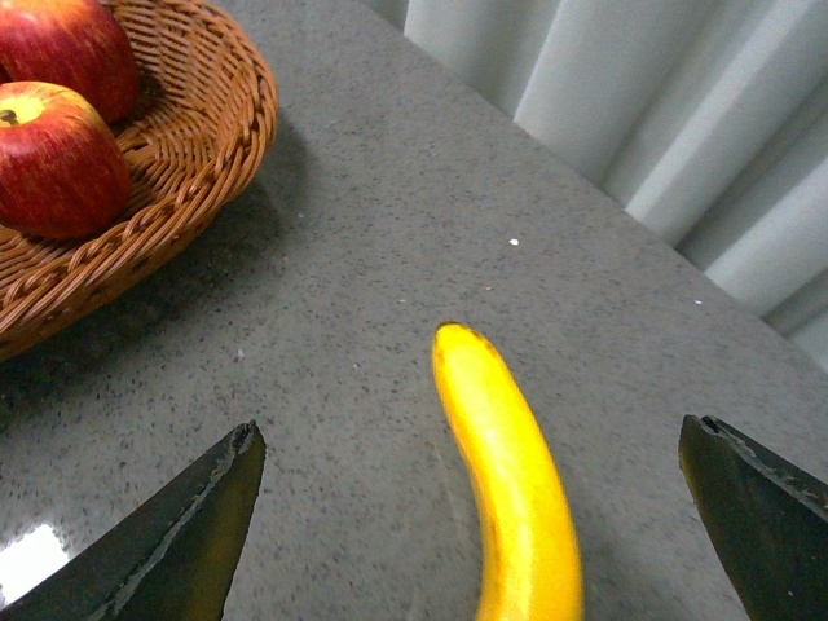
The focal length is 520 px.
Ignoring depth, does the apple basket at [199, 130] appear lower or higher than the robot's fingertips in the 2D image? higher
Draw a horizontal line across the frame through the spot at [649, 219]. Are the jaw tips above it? no
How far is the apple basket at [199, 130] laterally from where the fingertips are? left: 146 millimetres
